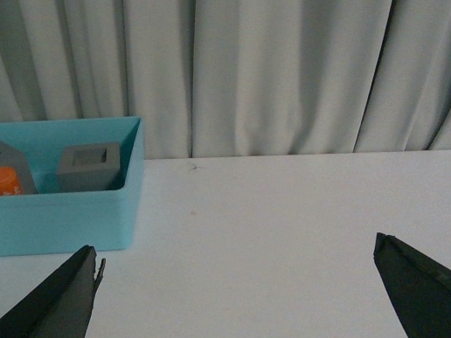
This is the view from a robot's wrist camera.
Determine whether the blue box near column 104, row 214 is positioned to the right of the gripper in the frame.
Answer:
nope
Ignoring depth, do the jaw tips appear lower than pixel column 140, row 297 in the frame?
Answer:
nope
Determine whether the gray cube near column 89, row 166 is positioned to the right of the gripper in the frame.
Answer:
nope
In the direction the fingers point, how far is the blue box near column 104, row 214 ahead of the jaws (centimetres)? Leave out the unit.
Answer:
26.9
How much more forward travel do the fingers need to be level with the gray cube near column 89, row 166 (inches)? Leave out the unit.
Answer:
14.2
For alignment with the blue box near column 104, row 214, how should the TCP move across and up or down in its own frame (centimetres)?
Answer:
11.9 left; 19.3 down
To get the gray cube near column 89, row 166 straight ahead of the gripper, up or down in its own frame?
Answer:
down
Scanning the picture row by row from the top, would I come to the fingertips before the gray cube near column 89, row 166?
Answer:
nope
